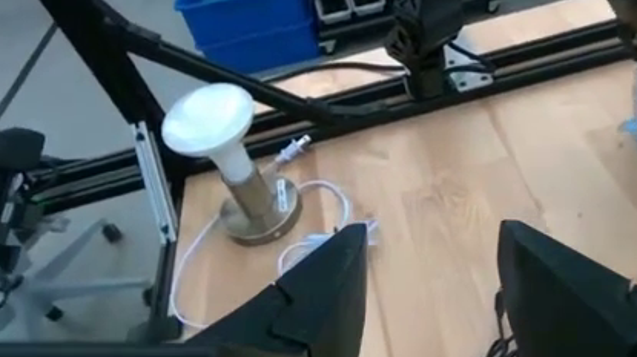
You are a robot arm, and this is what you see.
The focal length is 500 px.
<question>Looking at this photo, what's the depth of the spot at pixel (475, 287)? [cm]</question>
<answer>47.9</answer>
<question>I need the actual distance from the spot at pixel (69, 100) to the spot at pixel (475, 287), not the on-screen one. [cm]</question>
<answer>270.0</answer>
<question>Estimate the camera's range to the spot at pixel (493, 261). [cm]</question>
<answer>49.1</answer>
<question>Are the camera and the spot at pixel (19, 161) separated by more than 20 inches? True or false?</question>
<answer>True</answer>
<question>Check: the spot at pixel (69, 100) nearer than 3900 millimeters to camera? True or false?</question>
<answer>True</answer>
